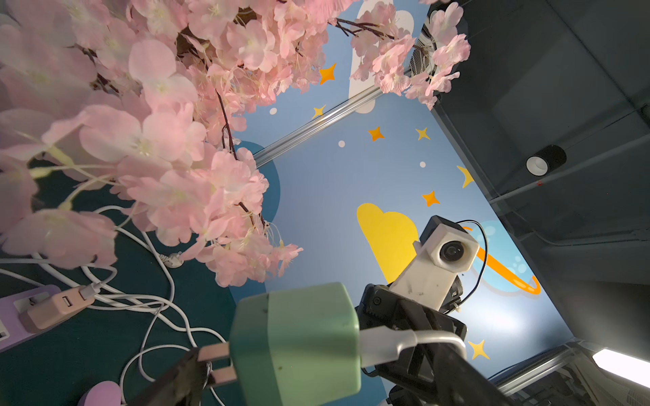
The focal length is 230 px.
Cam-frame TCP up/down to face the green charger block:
up
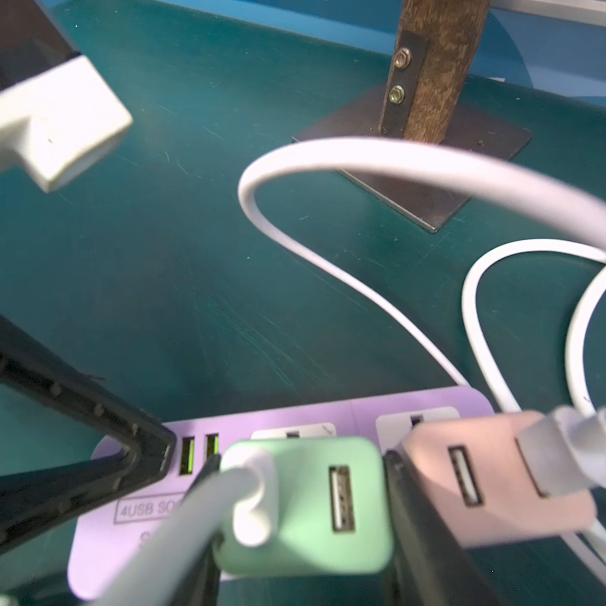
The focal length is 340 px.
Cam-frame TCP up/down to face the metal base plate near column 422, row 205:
up
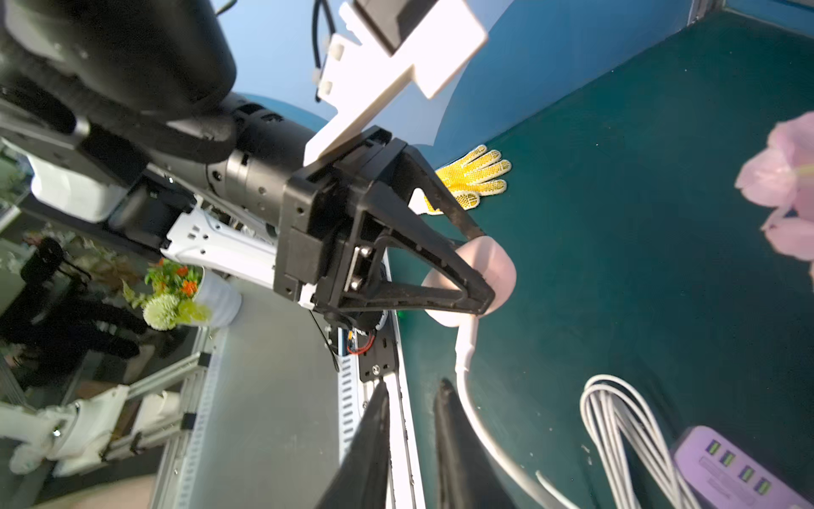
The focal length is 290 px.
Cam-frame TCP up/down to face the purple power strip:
down
